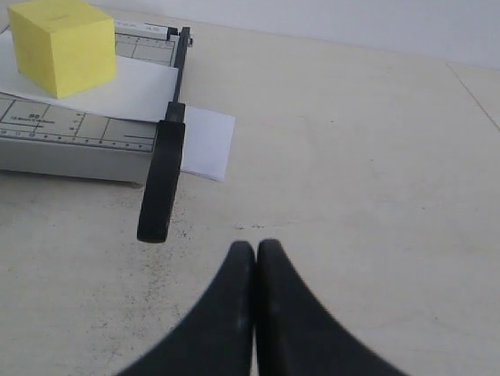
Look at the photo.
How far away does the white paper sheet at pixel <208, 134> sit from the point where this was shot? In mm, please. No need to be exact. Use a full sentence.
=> As far as I can tell, the white paper sheet at pixel <208, 134> is 443 millimetres from the camera.
